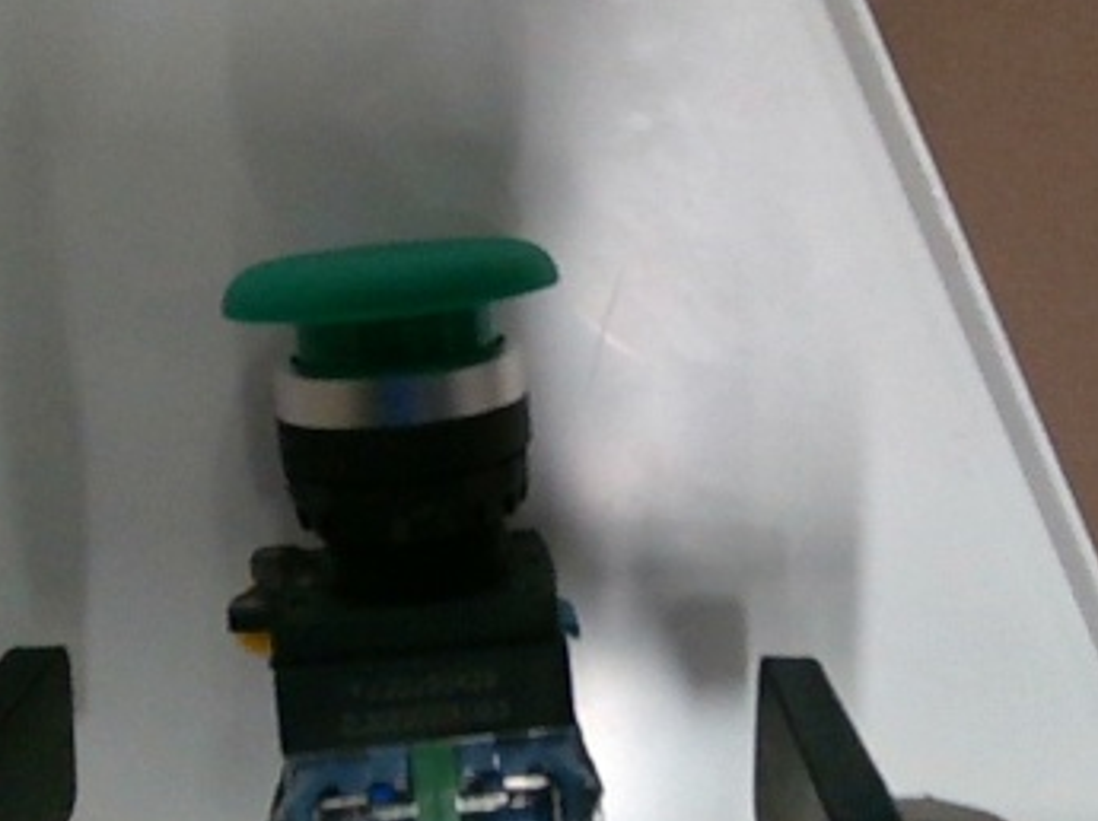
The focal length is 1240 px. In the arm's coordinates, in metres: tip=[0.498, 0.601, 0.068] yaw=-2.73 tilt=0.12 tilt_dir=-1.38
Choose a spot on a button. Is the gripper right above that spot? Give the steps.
Button: pixel (408, 558)
Going straight down, the gripper lands at: (426, 691)
Error right in the picture ≈ -0.001 m
Error up in the picture ≈ 0.023 m
Picture right, in the arm's axes = (cos(yaw), sin(yaw)) = (cos(-2.73), sin(-2.73)) = (-0.916, -0.400)
Picture up, in the arm's axes = (-sin(yaw), cos(yaw)) = (0.400, -0.916)
Move = error right * picture right + error up * picture up = -0.001 * (-0.916, -0.400) + 0.023 * (0.400, -0.916) = (0.010, -0.021) m
Target = tip + move = (0.498, 0.601) + (0.010, -0.021) = (0.508, 0.580) m
Length of the move = sqrt(0.010^2 + (-0.021)^2) = 0.023 m
Lined up (within 0.02 m)? 0.023 >= 0.02, so no
